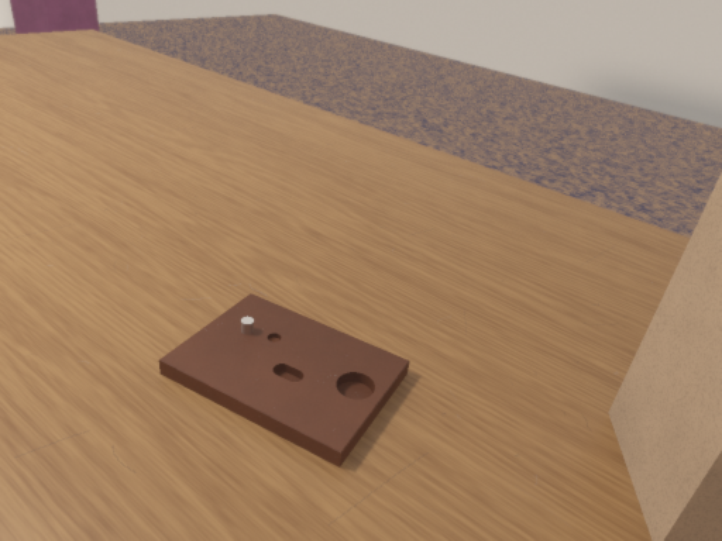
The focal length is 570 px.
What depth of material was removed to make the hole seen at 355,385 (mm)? 7
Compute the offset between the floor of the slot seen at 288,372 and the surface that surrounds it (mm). 5
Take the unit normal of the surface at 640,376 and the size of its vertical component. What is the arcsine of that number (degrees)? 0
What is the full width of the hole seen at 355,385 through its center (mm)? 20
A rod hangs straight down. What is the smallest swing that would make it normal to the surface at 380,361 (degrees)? 0
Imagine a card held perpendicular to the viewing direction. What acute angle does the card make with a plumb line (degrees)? 31
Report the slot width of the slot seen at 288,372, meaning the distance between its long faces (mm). 9
